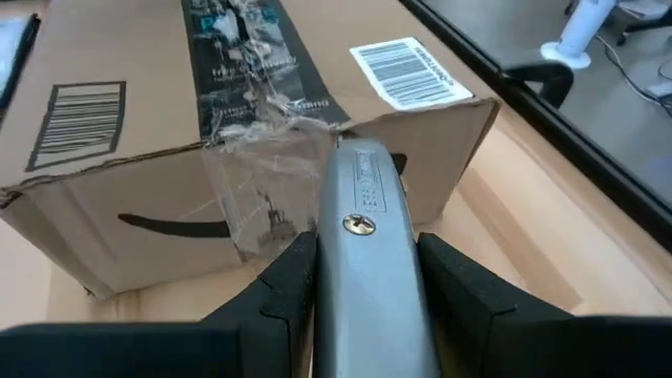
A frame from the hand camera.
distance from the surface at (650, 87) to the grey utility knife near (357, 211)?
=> 266.1 cm
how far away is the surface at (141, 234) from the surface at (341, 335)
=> 15.7 cm
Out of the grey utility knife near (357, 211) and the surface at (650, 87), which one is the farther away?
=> the surface at (650, 87)
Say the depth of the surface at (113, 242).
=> 18.3 cm
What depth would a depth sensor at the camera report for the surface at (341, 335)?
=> 7.2 cm
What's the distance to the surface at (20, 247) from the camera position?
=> 25.0 cm
